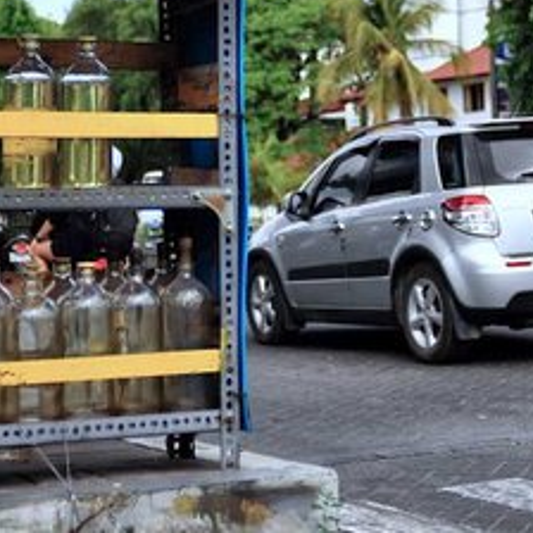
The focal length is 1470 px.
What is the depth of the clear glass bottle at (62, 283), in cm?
493.8
